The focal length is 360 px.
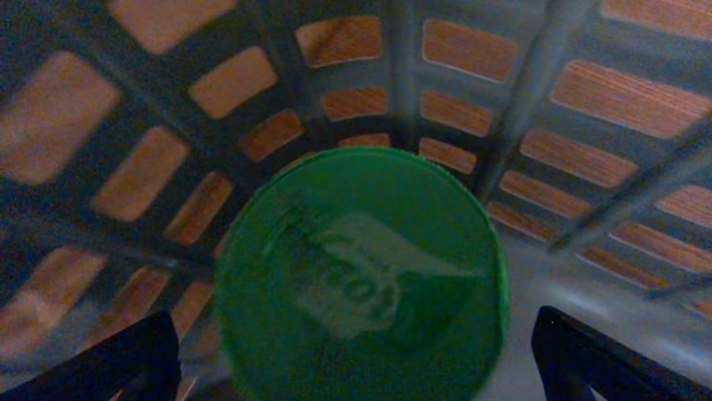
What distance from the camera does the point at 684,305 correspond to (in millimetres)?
120

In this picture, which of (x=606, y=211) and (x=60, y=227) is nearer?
(x=60, y=227)

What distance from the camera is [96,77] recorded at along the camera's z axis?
0.07m

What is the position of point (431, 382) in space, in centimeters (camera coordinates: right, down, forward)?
(1.4, 3.5, 7.0)

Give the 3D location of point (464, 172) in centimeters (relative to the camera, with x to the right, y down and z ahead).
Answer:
(3.6, -1.0, 12.2)

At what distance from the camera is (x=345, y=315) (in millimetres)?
77

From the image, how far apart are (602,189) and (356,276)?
7.0 cm

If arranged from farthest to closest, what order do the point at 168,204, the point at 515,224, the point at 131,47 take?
the point at 515,224 > the point at 168,204 > the point at 131,47

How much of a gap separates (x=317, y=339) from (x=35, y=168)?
6.2 centimetres

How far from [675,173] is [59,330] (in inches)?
5.68

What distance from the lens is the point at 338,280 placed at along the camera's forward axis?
0.260 ft

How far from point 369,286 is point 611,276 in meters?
0.10

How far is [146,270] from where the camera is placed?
0.10 m

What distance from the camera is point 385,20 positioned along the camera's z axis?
81 millimetres

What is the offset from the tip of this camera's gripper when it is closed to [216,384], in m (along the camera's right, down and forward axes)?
(-0.055, 0.040, 0.048)

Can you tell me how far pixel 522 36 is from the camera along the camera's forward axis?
0.231ft

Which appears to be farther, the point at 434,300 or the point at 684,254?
the point at 684,254

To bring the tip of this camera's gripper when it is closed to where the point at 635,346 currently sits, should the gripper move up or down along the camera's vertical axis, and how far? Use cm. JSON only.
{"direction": "down", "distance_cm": 2.0}

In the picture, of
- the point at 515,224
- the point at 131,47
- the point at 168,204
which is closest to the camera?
the point at 131,47

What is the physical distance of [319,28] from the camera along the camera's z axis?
0.274ft

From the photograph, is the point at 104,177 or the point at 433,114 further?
the point at 433,114

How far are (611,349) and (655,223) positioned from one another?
0.149ft

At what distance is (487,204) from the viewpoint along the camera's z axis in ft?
0.43

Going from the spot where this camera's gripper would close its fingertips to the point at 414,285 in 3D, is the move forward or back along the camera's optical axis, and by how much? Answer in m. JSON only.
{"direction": "back", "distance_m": 0.019}

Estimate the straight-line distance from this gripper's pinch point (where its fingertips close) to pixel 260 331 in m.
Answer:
0.03

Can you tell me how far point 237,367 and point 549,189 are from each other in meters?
0.10

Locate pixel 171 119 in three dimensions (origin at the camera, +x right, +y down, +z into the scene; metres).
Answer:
(-0.042, -0.019, 0.082)
